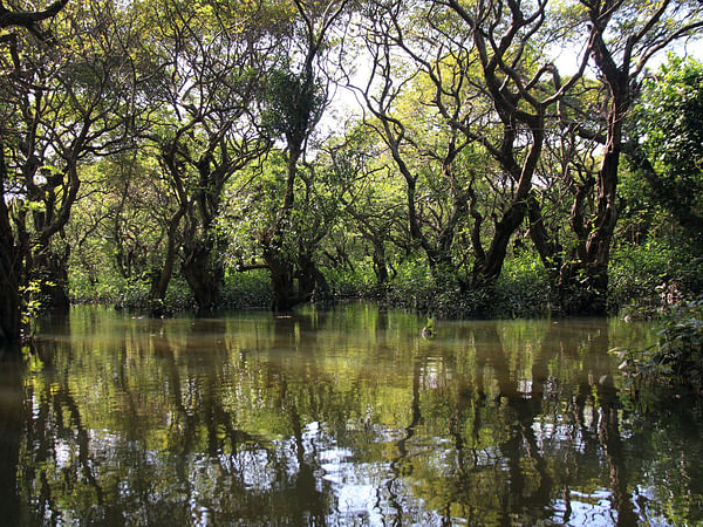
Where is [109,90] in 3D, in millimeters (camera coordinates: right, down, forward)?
(-5604, -4002, 13071)

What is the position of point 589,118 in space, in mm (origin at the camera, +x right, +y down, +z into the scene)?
(4853, -2956, 12134)

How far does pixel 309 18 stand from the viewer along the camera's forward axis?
15242 mm

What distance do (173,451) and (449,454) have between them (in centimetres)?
188

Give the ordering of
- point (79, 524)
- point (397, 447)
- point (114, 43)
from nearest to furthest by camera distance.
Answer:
point (79, 524), point (397, 447), point (114, 43)

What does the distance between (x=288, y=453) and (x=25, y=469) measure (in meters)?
1.69

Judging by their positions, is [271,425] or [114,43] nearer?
[271,425]

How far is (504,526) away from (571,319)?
38.1 feet

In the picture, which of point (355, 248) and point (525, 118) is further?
point (355, 248)

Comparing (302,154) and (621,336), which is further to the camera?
(302,154)

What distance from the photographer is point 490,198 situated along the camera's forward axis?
2600 cm

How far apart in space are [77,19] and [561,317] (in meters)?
12.2

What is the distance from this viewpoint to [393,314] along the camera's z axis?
57.1 feet

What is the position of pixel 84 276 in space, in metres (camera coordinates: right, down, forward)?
(-15.93, 0.81, 33.65)

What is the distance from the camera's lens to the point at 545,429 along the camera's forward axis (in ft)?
14.6

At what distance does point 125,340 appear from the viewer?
1120 cm

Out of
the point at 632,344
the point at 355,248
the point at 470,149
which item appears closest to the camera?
the point at 632,344

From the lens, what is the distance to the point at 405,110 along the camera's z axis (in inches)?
811

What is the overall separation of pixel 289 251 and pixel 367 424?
43.7 ft

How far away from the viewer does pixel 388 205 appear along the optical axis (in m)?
22.5

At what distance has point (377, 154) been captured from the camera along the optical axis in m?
24.0

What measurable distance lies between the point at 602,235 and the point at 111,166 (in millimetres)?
16821

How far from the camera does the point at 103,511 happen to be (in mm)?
2997
